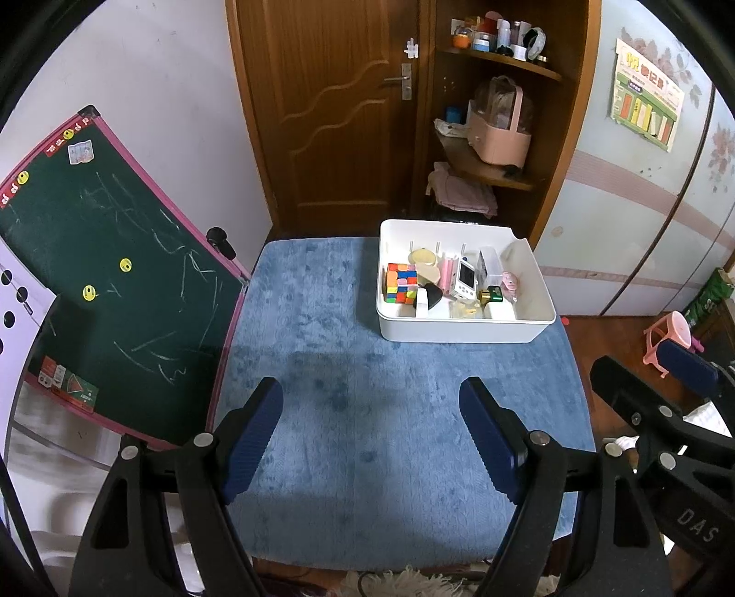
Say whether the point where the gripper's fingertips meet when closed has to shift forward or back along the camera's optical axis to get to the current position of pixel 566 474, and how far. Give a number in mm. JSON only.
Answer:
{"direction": "back", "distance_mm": 76}

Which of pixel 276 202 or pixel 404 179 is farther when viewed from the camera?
pixel 276 202

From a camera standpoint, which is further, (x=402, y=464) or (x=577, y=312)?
(x=577, y=312)

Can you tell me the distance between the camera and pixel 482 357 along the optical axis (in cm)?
44.8

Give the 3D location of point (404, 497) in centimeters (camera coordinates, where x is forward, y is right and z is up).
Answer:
(32.3, 5.0, -26.4)

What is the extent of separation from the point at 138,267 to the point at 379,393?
1.684 feet

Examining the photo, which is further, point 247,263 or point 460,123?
point 247,263

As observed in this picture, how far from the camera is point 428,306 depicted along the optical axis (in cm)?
49.1

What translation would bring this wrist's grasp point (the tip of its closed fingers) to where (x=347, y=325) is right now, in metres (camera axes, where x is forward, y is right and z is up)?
(0.363, -0.036, 0.000)

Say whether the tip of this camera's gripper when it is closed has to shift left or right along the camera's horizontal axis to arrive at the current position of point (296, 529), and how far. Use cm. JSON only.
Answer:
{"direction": "left", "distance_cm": 10.0}

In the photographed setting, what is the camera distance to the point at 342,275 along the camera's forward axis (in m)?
0.56

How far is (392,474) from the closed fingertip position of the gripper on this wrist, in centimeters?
29.6

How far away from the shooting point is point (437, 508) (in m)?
0.31

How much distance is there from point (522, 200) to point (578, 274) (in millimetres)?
461

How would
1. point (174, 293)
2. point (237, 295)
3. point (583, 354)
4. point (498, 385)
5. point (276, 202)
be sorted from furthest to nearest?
point (276, 202)
point (583, 354)
point (237, 295)
point (174, 293)
point (498, 385)

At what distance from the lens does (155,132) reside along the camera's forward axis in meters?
0.54

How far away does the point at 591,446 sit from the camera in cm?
32.7

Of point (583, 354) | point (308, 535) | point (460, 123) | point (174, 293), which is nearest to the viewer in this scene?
point (308, 535)

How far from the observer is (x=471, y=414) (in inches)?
3.93

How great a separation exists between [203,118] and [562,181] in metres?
1.26

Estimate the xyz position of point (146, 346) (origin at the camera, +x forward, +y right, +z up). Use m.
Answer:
(0.414, -0.424, -0.077)

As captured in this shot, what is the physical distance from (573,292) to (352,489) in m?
1.29

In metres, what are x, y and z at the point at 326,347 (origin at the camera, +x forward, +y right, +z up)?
(0.468, -0.071, -0.070)

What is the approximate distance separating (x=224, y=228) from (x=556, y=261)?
4.569ft

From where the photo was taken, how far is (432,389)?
0.42 meters

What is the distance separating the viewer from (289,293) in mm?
541

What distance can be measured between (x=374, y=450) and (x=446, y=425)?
0.11 metres
